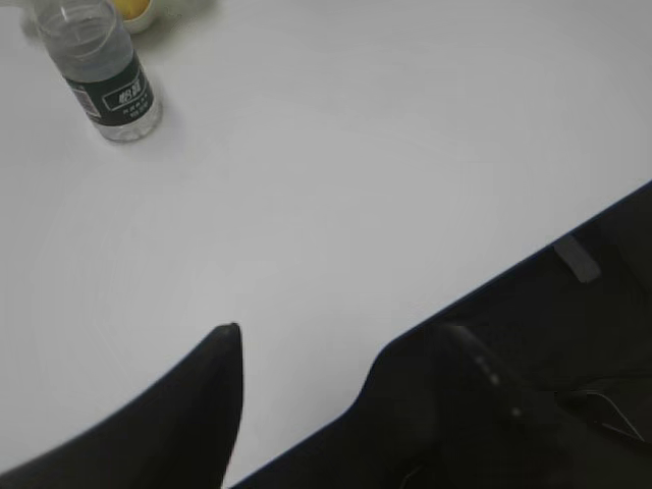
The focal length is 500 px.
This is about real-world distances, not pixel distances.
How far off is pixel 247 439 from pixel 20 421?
15.3 centimetres

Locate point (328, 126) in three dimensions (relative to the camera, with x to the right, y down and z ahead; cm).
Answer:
(0.2, -9.1, 45.6)

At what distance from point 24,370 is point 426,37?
45.4 centimetres

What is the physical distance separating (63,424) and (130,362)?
5.5cm

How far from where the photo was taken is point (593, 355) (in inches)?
45.23

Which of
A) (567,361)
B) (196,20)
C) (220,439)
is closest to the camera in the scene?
(220,439)

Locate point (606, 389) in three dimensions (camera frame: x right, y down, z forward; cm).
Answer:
(60.9, 35.4, 109.6)

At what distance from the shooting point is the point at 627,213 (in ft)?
4.292

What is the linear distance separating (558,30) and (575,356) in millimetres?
870

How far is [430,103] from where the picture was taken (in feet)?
1.537

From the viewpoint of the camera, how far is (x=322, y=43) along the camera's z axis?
1.657 ft

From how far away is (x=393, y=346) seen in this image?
369 millimetres

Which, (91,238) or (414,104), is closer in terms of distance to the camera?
(91,238)

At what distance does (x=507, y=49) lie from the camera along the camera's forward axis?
0.500 metres

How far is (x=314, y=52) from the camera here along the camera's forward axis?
1.638 ft

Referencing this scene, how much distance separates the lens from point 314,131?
0.454 metres

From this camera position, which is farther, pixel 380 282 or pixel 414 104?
pixel 414 104

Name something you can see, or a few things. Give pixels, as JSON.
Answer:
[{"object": "water bottle", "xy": [107, 76]}]
